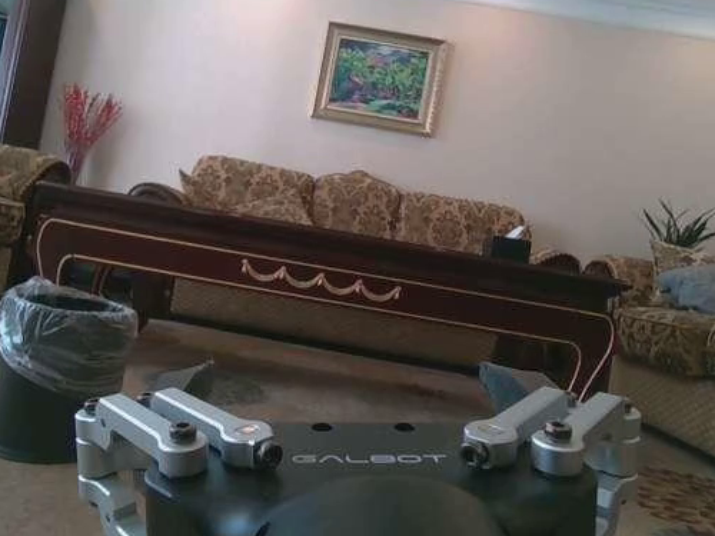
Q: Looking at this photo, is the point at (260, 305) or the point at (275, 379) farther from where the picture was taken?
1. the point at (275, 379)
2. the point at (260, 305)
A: 2. the point at (260, 305)
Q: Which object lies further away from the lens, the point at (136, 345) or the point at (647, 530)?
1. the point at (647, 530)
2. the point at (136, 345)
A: 2. the point at (136, 345)
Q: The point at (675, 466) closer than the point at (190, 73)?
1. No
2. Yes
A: 2. Yes
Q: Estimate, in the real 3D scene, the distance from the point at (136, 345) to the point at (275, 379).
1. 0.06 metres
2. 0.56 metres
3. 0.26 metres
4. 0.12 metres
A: 2. 0.56 metres
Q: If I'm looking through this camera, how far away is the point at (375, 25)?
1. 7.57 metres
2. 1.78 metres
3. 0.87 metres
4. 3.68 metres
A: 4. 3.68 metres
